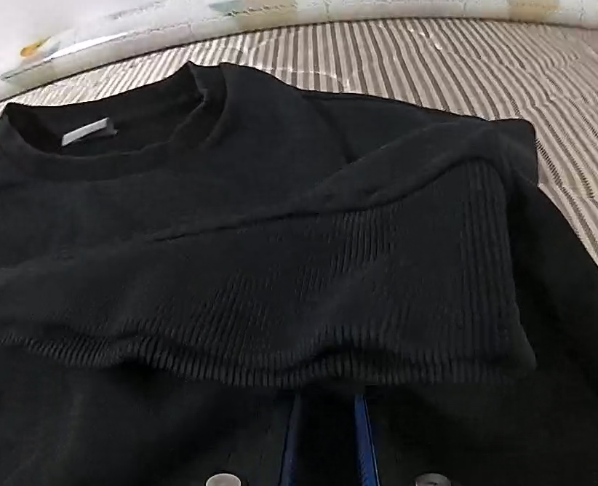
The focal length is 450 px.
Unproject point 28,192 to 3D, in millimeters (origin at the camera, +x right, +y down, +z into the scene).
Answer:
(-173, -36, 250)

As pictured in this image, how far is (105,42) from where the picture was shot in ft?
1.273

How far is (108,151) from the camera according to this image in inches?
10.47

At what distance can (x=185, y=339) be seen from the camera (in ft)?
0.406

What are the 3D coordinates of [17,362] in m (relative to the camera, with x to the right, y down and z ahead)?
(-0.125, 0.049, 0.164)

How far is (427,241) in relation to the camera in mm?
137

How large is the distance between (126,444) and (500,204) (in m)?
0.151

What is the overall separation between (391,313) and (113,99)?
10.59 inches

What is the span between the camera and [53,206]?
0.234 m

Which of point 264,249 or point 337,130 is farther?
point 337,130

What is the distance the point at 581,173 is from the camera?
0.217 m

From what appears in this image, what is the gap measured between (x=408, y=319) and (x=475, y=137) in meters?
0.088

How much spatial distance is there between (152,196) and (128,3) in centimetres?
30.7

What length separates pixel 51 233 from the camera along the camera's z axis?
218 mm

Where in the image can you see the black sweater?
(143, 225)

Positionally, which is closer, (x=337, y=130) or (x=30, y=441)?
(x=30, y=441)

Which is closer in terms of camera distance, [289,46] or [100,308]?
[100,308]

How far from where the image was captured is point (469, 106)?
0.875 feet
